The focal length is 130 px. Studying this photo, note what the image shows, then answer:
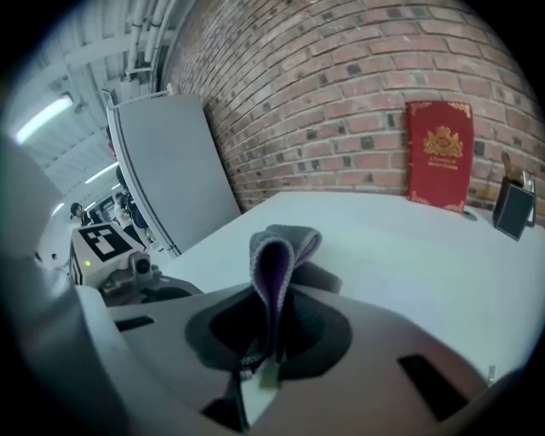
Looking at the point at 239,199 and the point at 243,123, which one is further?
the point at 239,199

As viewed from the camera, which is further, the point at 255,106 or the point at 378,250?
the point at 255,106

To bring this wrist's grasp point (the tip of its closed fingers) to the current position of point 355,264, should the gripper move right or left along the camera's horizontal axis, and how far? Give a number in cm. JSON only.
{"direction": "right", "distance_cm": 14.8}

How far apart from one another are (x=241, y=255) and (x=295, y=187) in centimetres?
41.6

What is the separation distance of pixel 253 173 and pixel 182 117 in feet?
1.816

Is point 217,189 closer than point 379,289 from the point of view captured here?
No

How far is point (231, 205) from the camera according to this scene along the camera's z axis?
2.868 ft

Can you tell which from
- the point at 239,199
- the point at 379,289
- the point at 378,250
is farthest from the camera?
the point at 239,199

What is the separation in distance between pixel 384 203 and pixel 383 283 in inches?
10.55

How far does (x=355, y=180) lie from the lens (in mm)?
404

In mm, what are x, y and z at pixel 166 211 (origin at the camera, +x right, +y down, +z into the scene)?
(-575, -36, 561)

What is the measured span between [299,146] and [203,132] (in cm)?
62.4

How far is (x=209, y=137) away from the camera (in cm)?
68.5

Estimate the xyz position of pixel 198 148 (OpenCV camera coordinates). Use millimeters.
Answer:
(-458, -421, 650)

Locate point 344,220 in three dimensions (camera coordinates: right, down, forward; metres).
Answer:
(0.179, 0.007, 0.306)

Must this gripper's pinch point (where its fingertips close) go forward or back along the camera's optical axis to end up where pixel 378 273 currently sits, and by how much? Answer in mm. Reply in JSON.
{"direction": "forward", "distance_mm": 57}

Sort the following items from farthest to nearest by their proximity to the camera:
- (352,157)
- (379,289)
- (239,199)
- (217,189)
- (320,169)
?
1. (239,199)
2. (217,189)
3. (320,169)
4. (352,157)
5. (379,289)

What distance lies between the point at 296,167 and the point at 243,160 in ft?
1.225

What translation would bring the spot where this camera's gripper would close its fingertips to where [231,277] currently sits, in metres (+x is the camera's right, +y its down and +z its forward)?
(-0.086, 0.073, 0.145)

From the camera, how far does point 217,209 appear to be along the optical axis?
79.7 centimetres

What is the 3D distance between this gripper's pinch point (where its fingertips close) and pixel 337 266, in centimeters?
15.6

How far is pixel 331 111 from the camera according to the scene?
32.8 cm

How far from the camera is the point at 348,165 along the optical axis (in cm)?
39.3

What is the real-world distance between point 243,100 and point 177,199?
621 millimetres

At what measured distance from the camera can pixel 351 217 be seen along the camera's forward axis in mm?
309

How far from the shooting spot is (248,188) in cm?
84.1

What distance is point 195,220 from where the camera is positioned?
69.0 centimetres
